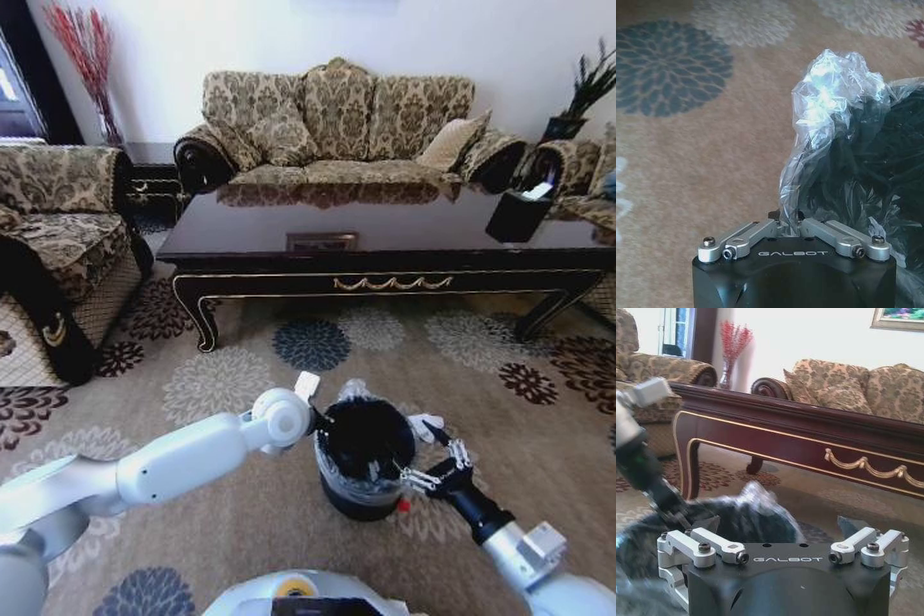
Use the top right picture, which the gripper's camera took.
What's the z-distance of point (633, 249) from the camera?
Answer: I'd estimate 43cm.
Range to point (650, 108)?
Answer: I'd say 59cm.
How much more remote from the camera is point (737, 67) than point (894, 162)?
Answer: Point (737, 67) is 47cm farther back.
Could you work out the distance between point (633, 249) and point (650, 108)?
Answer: The distance is about 32cm.
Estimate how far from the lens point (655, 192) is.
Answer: Roughly 49cm.
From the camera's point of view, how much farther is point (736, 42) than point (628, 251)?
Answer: Point (736, 42) is farther by 33cm.
